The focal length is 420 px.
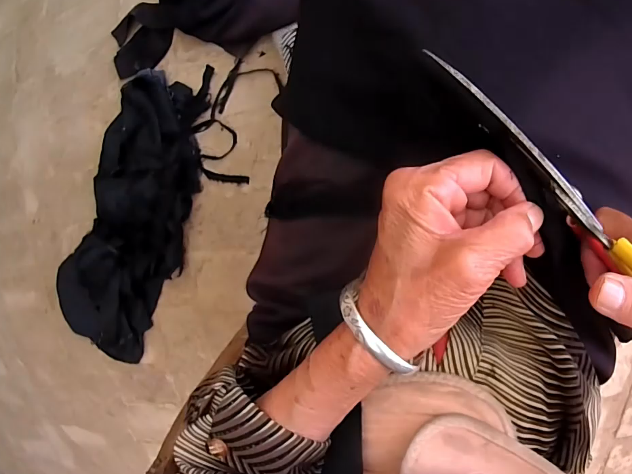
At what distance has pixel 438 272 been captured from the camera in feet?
0.573

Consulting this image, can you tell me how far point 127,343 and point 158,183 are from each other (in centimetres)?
37.2

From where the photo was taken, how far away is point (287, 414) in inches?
8.83

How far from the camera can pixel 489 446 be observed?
239 millimetres

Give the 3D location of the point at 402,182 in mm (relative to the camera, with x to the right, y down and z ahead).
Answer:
(38, -25, 186)

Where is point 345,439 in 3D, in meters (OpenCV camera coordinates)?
(0.014, 0.134, 0.257)

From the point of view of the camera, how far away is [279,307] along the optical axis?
0.332 m

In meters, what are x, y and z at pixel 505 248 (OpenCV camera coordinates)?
(0.083, 0.004, 0.170)

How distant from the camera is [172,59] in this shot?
0.724 metres

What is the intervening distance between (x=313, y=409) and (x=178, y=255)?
2.096 feet

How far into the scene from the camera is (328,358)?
8.18 inches

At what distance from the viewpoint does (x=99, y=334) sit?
86.7 cm

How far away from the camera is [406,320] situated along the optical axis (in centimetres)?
18.3

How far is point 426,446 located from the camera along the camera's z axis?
230mm

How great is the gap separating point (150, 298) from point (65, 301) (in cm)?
28.2
